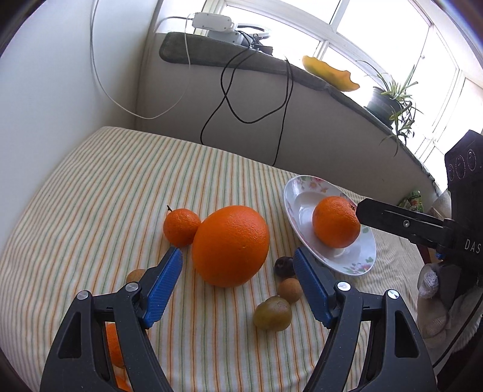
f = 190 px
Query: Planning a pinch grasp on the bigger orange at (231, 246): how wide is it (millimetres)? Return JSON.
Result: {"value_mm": 62}
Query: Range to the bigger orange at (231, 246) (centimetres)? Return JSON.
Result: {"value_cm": 13.1}
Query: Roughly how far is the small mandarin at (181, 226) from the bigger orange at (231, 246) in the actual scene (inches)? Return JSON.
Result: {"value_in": 2.1}
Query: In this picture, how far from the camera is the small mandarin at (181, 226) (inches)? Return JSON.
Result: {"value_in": 6.2}
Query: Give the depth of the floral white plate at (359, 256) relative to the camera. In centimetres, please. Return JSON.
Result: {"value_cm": 21.3}
